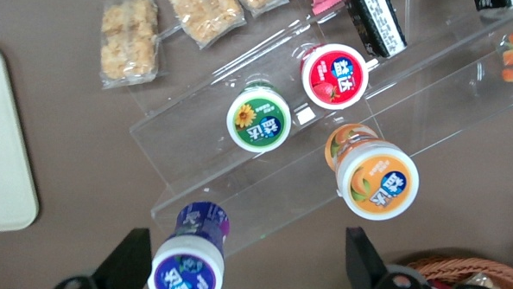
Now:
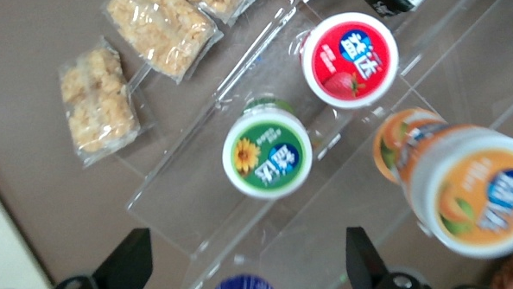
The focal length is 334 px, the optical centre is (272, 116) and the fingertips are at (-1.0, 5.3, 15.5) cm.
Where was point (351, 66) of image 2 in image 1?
[335, 81]
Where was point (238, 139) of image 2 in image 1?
[243, 104]
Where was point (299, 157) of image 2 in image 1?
[280, 130]
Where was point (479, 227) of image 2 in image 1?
[370, 201]
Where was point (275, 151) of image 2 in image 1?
[266, 120]
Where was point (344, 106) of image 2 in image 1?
[321, 106]
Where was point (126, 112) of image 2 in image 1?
[151, 56]
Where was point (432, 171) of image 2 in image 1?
[355, 158]
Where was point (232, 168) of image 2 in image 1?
[232, 122]
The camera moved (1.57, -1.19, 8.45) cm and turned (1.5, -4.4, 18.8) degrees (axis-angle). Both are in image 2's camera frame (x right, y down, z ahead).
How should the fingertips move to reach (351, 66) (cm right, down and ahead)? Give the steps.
In image 1: (335, 81)
Lens distortion: small
With the camera's turn undone = (335, 81) rotated by (-1.5, 4.4, -18.8) degrees = (348, 66)
Parallax in x = 348 − 351 = -3 px, too small to triangulate
Estimated depth ≈ 19.3 cm
Right of the camera = (x − centre x) × depth ÷ focal length = (351 − 272) × 19.3 ÷ 334 = 4.6 cm
Down from the camera = (y − centre y) × depth ÷ focal length = (66 − 116) × 19.3 ÷ 334 = -2.9 cm
Offset = (right, down, depth) − fingertips = (4.6, -2.9, 19.3) − (-1.0, 5.3, 15.5) = (5.6, -8.2, 3.8) cm
Between the fingers? no
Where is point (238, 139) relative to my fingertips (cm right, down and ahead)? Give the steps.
In image 1: (243, 104)
Lens distortion: small
With the camera's turn undone = (243, 104) rotated by (-1.5, 4.4, -18.8) degrees = (267, 118)
Parallax in x = 267 − 238 = 29 px
Pixels from centre = 267 − 272 = -5 px
Depth = (focal length × move right − pixels from centre × move ahead) ÷ parallax = (334 × 1.57 − (-5) × 8.45) ÷ 29 = (524.38 − (-42.25)) ÷ 29 = 566.63 ÷ 29 = 19.5 cm
Right of the camera = (x − centre x) × depth ÷ focal length = (238 − 272) × 19.5 ÷ 334 = -2.0 cm
Down from the camera = (y − centre y) × depth ÷ focal length = (139 − 116) × 19.5 ÷ 334 = 1.3 cm
Offset = (right, down, depth) − fingertips = (-2.0, 1.3, 19.5) − (-1.0, 5.3, 15.5) = (-1.0, -4.0, 4.0) cm
Between the fingers? no
